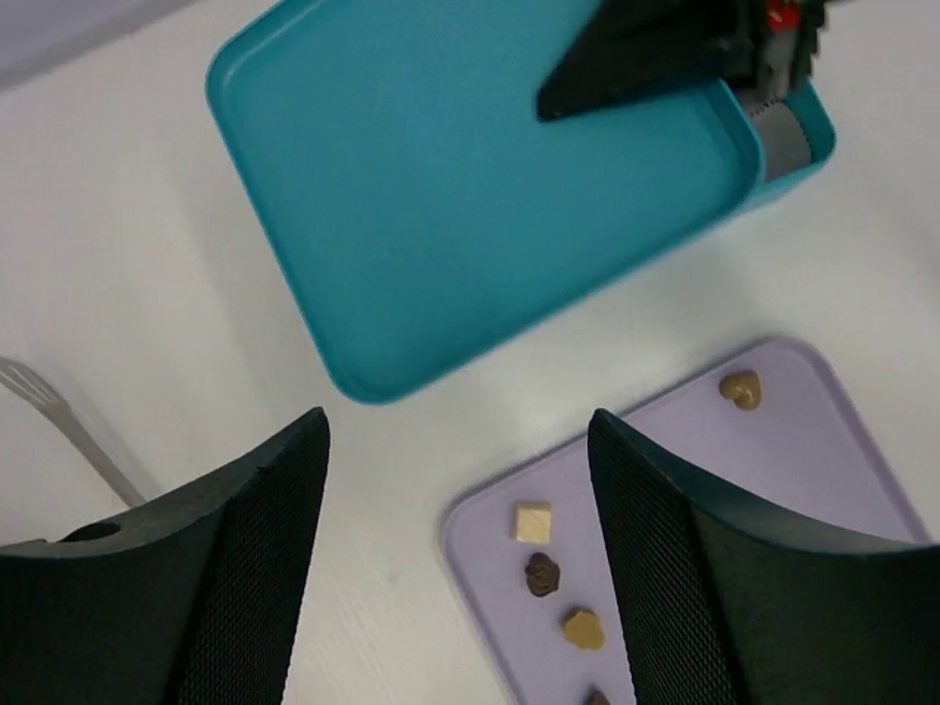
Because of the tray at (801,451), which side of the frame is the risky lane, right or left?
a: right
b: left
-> a
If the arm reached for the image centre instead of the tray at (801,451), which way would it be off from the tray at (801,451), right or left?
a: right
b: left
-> b
